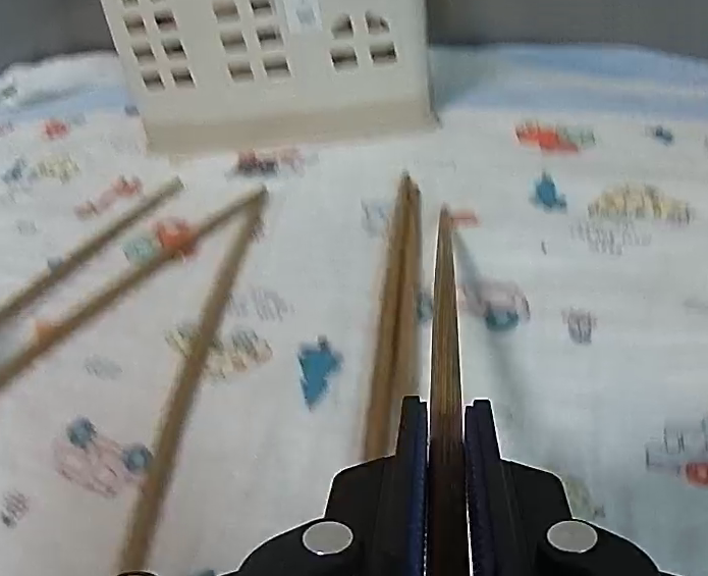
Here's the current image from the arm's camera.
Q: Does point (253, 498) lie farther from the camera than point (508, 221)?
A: No.
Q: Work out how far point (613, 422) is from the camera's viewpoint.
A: About 207 millimeters from the camera.
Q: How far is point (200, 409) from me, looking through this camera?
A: The depth is 241 millimeters.
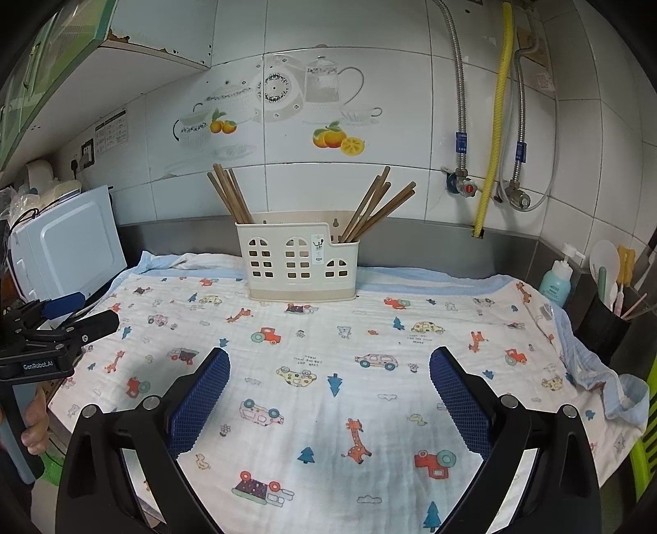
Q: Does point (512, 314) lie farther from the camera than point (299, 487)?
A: Yes.
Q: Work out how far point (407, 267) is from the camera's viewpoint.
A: About 518 millimeters from the camera.
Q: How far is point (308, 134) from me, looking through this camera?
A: The depth is 432 millimeters.
